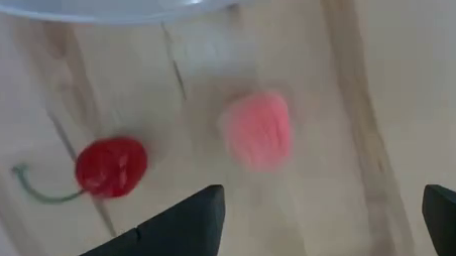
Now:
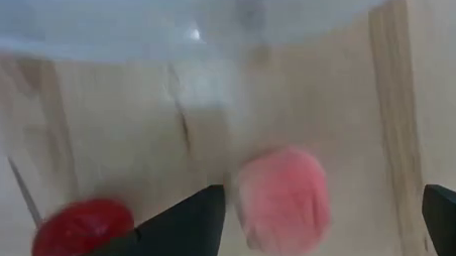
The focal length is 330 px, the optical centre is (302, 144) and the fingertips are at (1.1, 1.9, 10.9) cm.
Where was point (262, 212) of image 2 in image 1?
[240, 137]
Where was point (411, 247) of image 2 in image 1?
[367, 168]
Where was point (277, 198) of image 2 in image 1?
[251, 127]
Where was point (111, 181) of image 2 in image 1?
[127, 126]
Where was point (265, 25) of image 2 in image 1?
out of view
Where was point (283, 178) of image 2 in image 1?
[256, 113]
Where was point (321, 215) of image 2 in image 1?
[283, 137]
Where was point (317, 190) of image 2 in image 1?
[280, 120]
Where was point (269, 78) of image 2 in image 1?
[244, 33]
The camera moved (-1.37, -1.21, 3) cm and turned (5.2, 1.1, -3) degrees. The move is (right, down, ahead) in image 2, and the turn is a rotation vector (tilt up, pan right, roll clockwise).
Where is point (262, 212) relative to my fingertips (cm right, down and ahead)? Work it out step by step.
In image 1: (240, 137)
Lens distortion: small
With the camera's turn undone = (240, 137) rotated by (-5.2, -1.1, 3) degrees = (233, 164)
Shift in y = 164 - 212 = -48 px
Pixels from centre = 164 - 144 = 20 px
Depth = (focal length * move down - pixels from centre * move ahead) / shift = (330 * (-1.21) - 20 * 3) / (-48) = (-399.3 - 60) / (-48) = -459.3 / (-48) = 9.6 cm
Right of the camera = (x - centre x) * depth / focal length = (262 - 302) * 9.6 / 330 = -1.2 cm
Down from the camera = (y - centre y) * depth / focal length = (212 - 144) * 9.6 / 330 = 2.0 cm
From the fingertips = (right, down, depth) - fingertips = (-1.2, 2.0, 9.6) - (1.1, 1.9, 10.9) = (-2.3, 0.1, -1.3) cm
Would the fingertips close on that exact spot? maybe
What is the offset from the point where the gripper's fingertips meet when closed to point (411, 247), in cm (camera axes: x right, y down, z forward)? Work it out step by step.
In image 1: (367, 168)
Lens distortion: small
With the camera's turn undone = (367, 168) rotated by (-5.2, -1.1, 3) degrees = (359, 201)
Shift in x = 359 - 411 = -52 px
Pixels from centre = 359 - 302 = 57 px
Depth = (focal length * move right - pixels from centre * move ahead) / shift = (330 * (-1.37) - 57 * 3) / (-52) = (-452.1 - 171) / (-52) = -623.1 / (-52) = 12.0 cm
Right of the camera = (x - centre x) * depth / focal length = (411 - 302) * 12.0 / 330 = 4.0 cm
Down from the camera = (y - centre y) * depth / focal length = (247 - 144) * 12.0 / 330 = 3.7 cm
From the fingertips = (right, down, depth) - fingertips = (4.0, 3.7, 12.0) - (1.1, 1.9, 10.9) = (2.9, 1.8, 1.1) cm
Would the fingertips close on that exact spot? no
